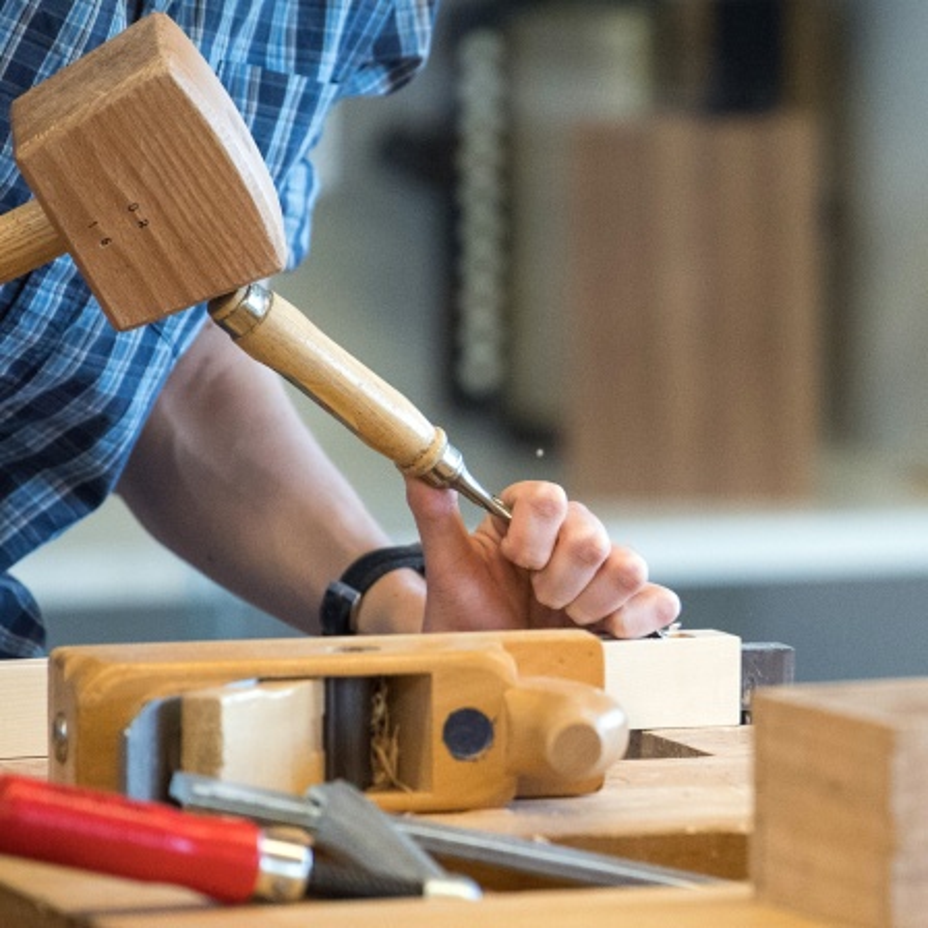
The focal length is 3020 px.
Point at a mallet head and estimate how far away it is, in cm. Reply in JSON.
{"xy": [148, 177], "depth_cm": 123.8}
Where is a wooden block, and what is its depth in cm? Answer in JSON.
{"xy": [692, 307], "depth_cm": 320.5}
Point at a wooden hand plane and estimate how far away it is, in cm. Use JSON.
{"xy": [340, 717], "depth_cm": 112.7}
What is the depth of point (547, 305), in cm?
318.8
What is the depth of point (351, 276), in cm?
314.0
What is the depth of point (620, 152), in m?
3.207
